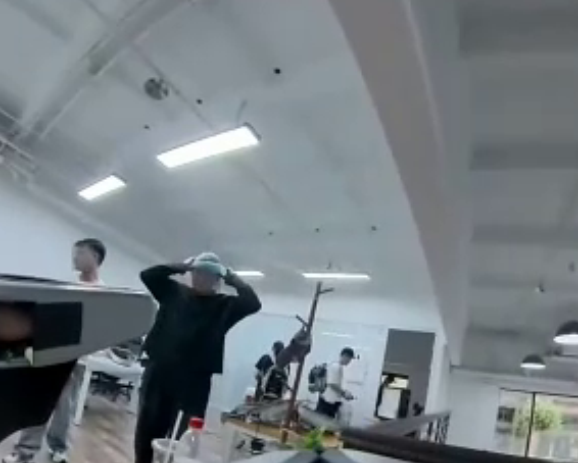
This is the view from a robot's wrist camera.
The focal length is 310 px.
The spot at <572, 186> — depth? 252.6 cm
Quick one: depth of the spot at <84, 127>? 372.9 cm
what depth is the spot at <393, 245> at 475.6 cm
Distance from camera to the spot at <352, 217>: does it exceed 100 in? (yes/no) yes
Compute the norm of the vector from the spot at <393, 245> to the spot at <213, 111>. 323.1 cm
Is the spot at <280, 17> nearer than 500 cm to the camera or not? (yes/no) yes
